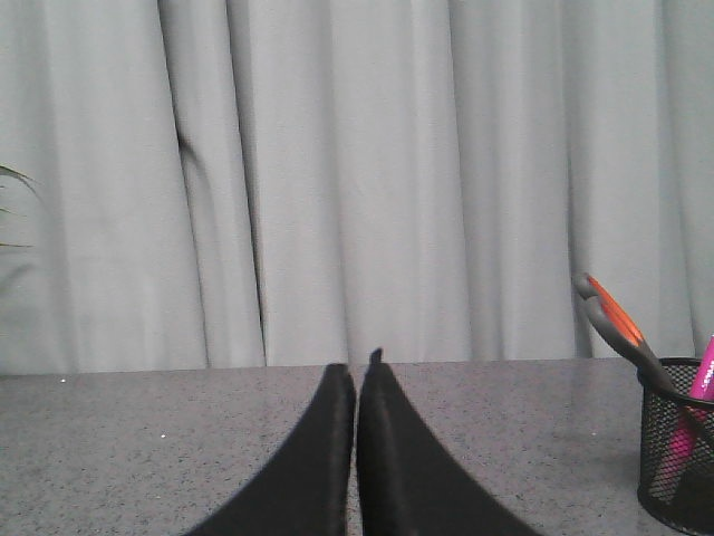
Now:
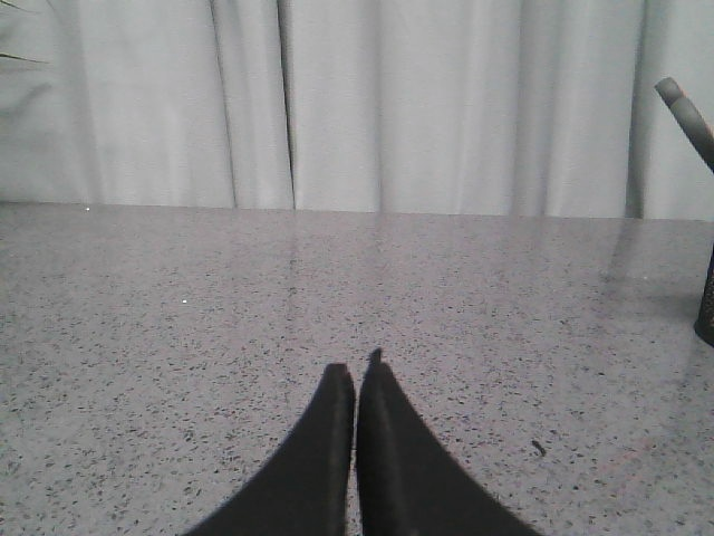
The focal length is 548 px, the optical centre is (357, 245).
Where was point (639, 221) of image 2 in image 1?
[589, 362]
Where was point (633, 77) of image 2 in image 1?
[565, 233]
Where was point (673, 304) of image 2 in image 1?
[619, 466]
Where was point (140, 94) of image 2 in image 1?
[117, 269]
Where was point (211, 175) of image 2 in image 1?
[185, 340]
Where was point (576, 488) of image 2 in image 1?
out of view
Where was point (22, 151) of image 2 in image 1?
[1, 327]
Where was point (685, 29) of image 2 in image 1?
[605, 192]
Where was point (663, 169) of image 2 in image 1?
hidden
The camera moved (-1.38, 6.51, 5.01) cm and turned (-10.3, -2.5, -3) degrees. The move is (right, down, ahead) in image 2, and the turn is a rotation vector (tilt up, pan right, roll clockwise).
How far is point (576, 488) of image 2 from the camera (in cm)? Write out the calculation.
Same point in image 1: out of view, so can't triangulate
Depth ≈ 23.9 cm
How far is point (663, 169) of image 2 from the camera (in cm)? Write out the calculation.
Same point in image 1: hidden, so can't triangulate
Depth ≈ 65.2 cm
